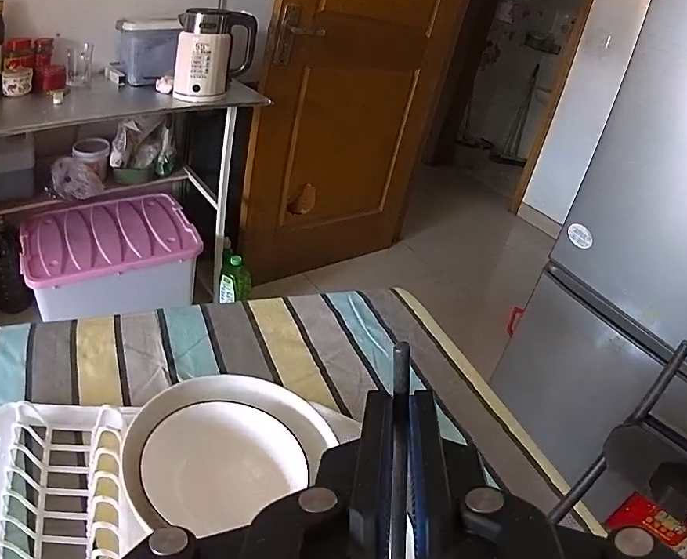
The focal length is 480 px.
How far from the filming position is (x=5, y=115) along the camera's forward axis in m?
0.915

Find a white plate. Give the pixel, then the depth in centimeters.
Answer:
[222, 460], 33.1 centimeters

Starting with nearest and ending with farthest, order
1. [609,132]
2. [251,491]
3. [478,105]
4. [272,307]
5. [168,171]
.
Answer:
[251,491] < [272,307] < [609,132] < [168,171] < [478,105]

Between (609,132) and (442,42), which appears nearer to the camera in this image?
(609,132)

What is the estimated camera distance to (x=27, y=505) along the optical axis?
29.0cm

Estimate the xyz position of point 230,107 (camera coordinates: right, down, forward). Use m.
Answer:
(-0.305, -0.446, 1.189)

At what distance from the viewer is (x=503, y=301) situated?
6.709 ft

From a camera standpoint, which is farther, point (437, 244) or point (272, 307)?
point (437, 244)

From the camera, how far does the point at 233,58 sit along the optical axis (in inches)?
46.26

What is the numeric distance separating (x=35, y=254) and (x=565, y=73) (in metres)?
2.751

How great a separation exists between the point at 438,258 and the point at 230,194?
1081 millimetres

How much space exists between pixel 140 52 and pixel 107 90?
5.55 inches

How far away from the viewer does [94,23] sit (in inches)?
46.55

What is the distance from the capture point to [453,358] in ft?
1.829

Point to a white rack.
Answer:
(16,515)

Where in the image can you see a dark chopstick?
[398,484]

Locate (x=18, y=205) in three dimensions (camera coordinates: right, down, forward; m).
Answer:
(-0.983, -0.218, 1.194)

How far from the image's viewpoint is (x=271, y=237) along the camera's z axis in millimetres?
1691

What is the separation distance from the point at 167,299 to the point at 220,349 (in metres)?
0.950

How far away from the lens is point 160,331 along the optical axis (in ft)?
1.621
